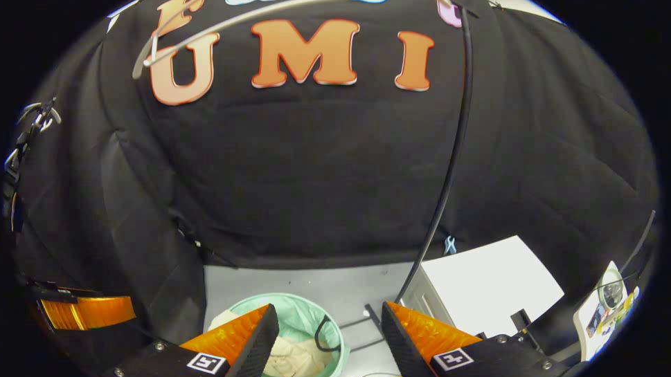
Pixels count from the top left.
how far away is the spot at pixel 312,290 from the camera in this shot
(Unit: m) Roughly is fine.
1.16 m.
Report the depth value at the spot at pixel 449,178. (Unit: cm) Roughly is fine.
44 cm.
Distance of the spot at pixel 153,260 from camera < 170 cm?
Yes.
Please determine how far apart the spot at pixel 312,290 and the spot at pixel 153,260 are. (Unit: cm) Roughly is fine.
92 cm.
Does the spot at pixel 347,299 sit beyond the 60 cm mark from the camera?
Yes.
